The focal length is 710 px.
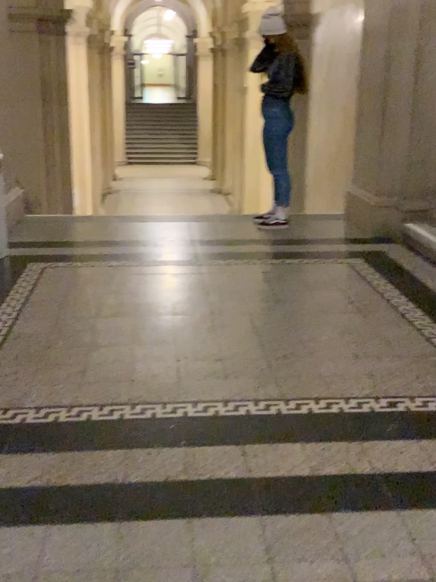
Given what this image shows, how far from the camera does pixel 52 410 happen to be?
2.71 metres

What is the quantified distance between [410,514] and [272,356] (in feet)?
4.00

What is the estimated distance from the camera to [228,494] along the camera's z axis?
7.23 feet

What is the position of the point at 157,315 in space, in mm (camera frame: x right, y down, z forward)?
(-316, 125, 3735)

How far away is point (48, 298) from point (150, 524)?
2.16m

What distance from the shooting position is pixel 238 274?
14.8ft

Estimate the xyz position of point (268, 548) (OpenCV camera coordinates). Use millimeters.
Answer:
(136, 685, 1969)

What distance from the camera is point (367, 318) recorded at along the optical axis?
373cm

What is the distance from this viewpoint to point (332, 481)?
2.28m

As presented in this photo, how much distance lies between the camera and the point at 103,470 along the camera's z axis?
7.60 ft

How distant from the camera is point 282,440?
2519 mm

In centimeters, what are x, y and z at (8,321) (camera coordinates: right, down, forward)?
(-105, 15, 361)

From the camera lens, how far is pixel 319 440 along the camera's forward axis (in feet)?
8.27

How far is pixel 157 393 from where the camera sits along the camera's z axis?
2.85 m
